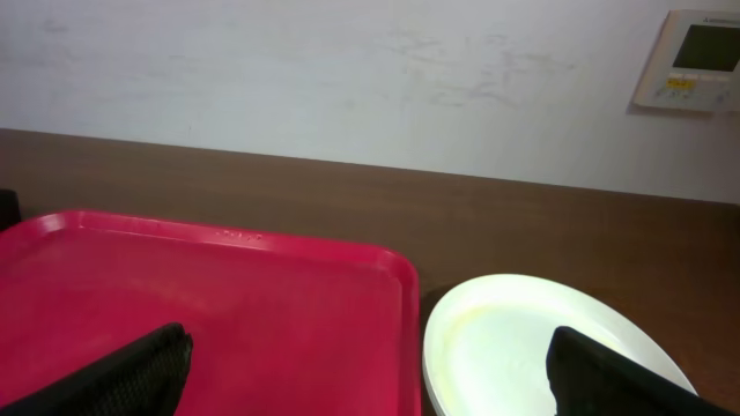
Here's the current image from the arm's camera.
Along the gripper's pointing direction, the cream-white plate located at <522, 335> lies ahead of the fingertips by 0.171 meters.
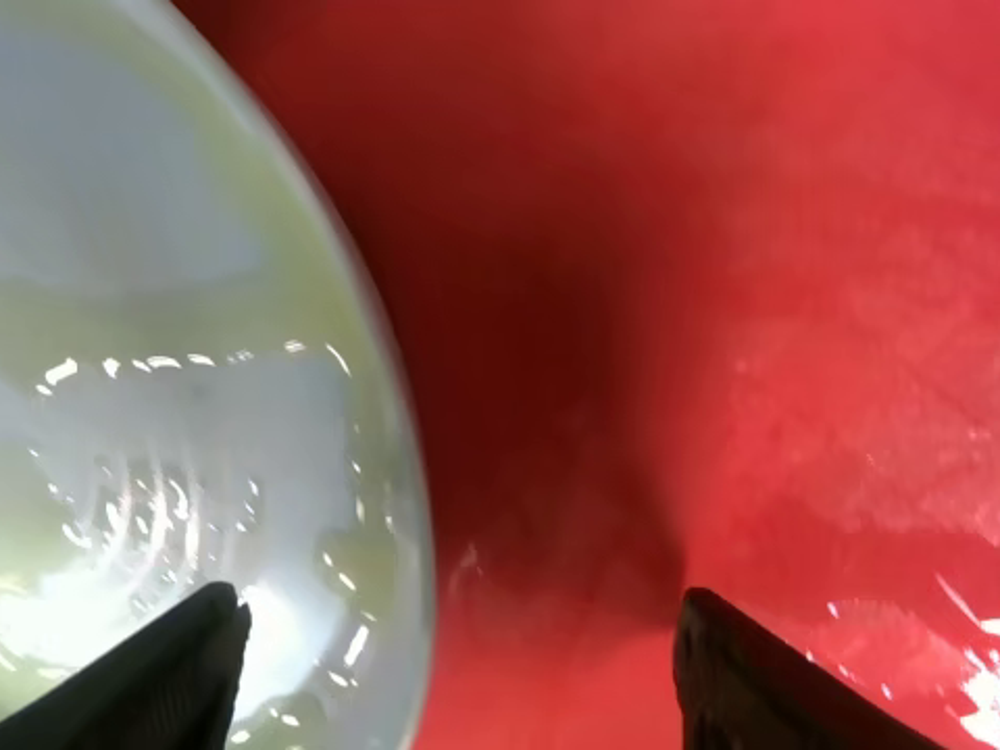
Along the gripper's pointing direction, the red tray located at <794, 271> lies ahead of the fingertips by 0.008 meters.
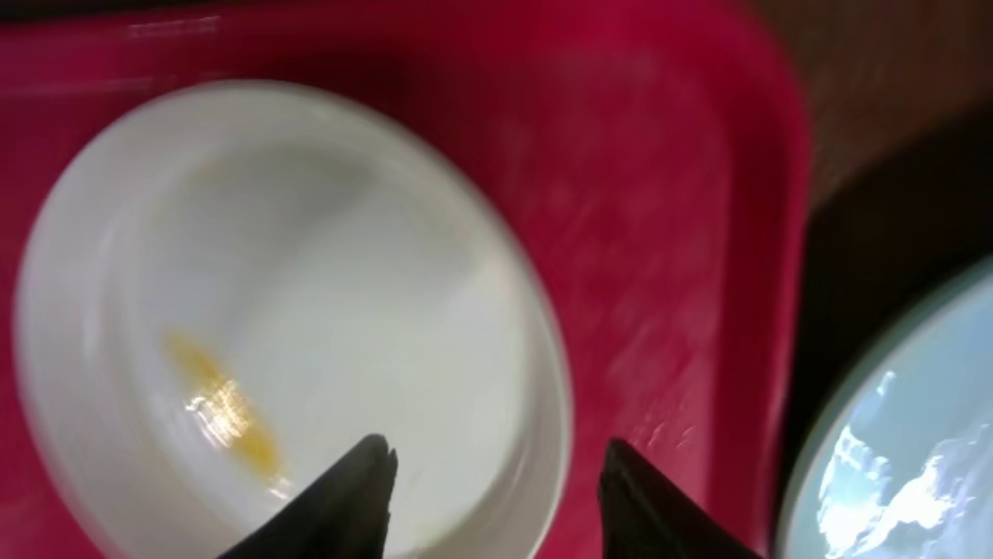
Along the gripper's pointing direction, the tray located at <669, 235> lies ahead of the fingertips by 0.066 meters.
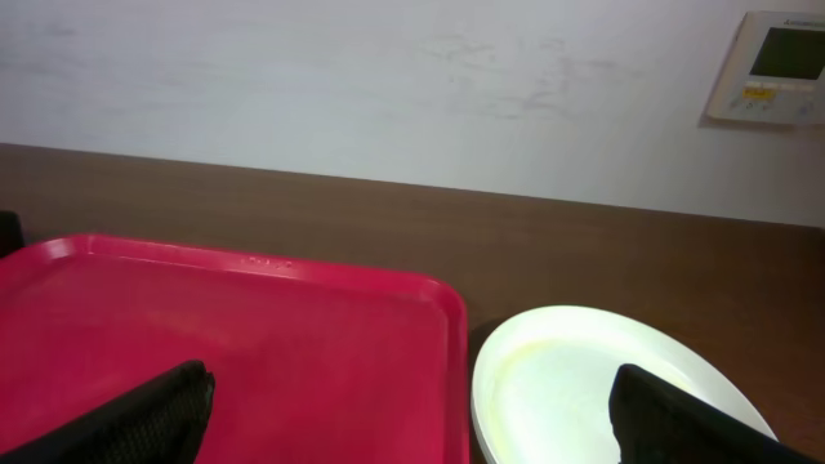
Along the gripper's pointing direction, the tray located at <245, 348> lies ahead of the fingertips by 0.181 meters.
